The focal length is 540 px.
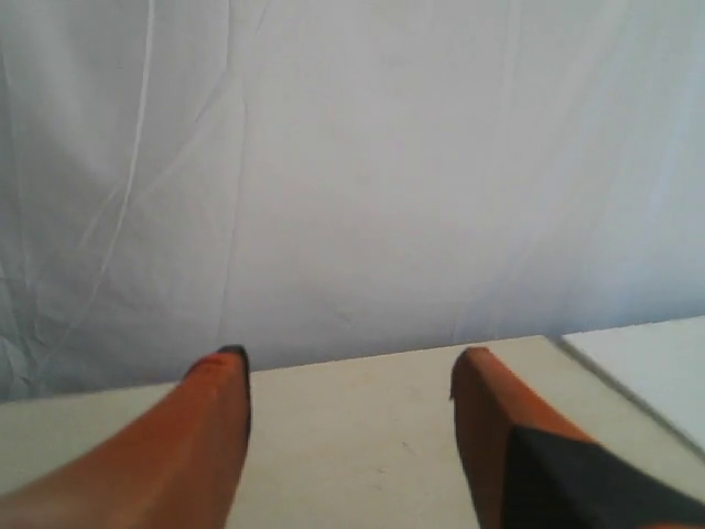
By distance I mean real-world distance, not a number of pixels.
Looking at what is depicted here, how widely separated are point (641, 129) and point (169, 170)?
814 mm

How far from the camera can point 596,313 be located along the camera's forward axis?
117.8 cm

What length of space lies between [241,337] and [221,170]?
0.27m

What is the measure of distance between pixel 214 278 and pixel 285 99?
10.55 inches

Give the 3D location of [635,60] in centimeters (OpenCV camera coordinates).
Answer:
(46.6, -29.5, 90.0)

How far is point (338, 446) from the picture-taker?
0.63 metres

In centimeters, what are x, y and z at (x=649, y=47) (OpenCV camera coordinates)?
(48.9, -31.5, 89.9)

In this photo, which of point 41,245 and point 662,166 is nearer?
point 41,245

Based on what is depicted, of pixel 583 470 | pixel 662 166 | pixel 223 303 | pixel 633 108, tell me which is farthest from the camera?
pixel 662 166

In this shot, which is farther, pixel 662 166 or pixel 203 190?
pixel 662 166

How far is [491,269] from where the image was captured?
3.241ft

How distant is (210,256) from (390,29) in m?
0.39

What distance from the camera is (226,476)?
10.1cm

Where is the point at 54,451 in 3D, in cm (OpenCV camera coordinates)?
(-29.1, 20.7, 53.6)

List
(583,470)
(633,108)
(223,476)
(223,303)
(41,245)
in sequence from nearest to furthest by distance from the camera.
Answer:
(583,470) < (223,476) < (41,245) < (223,303) < (633,108)

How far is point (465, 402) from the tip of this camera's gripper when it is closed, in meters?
0.02

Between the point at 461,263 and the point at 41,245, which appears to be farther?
the point at 461,263

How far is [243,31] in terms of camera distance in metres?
0.64

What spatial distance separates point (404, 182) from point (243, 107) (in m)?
0.27

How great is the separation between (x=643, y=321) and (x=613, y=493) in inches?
53.96

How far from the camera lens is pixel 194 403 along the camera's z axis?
0.09 meters

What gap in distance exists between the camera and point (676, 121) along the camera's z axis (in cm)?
100.8

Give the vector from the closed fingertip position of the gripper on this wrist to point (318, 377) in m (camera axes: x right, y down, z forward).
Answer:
(-0.046, 0.157, 0.623)

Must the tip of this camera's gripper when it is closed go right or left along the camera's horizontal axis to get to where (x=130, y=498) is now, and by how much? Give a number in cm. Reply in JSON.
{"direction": "left", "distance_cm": 2.7}

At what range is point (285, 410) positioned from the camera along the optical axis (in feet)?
2.18

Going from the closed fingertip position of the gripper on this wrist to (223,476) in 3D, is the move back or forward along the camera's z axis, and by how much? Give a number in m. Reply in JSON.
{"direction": "back", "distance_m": 0.020}

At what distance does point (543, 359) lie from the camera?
928mm
